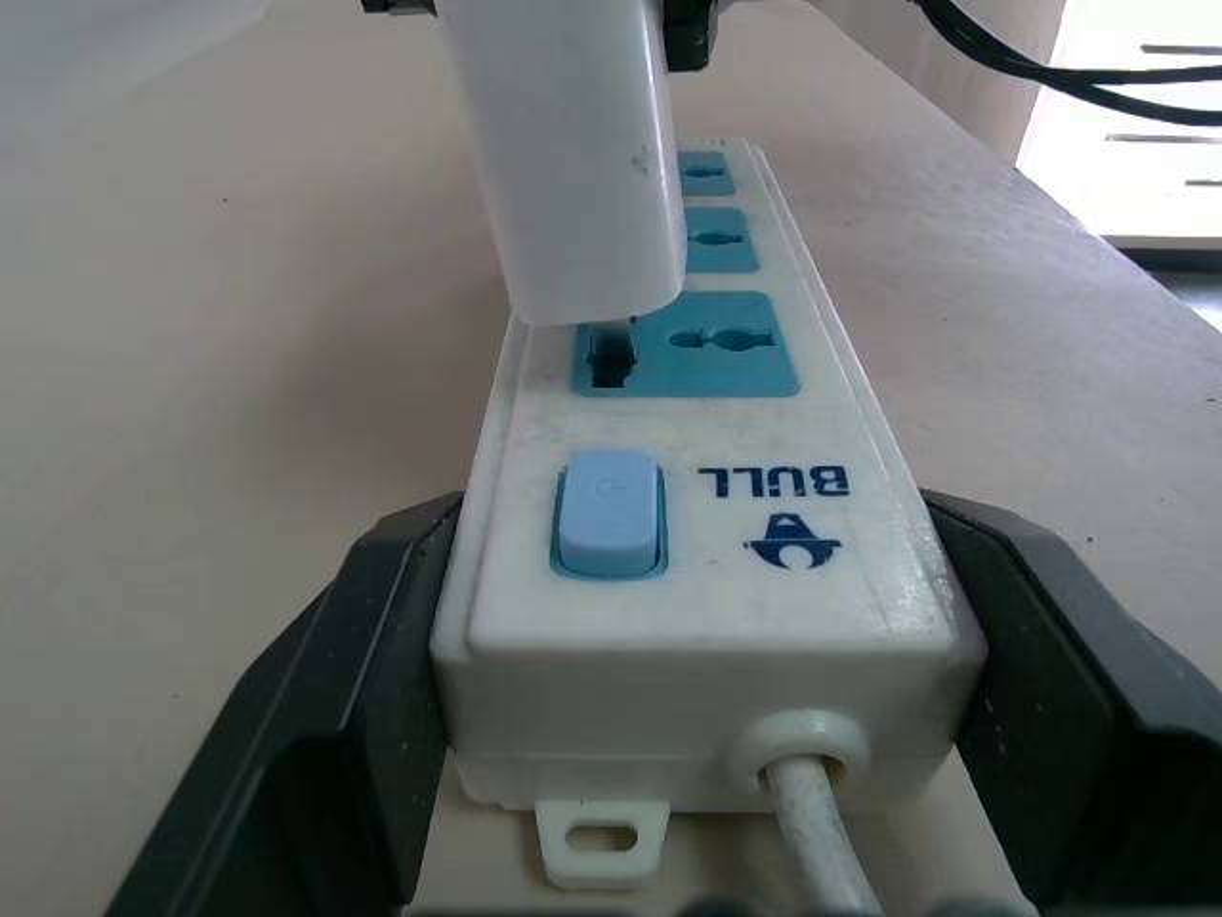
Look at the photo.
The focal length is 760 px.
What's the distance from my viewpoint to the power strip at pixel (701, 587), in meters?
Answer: 0.080 meters.
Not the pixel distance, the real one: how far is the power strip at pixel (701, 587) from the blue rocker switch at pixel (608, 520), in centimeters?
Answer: 1.2 centimeters.
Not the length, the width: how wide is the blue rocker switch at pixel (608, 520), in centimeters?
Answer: 1.1 centimeters.
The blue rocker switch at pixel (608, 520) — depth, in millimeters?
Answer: 83 millimeters.
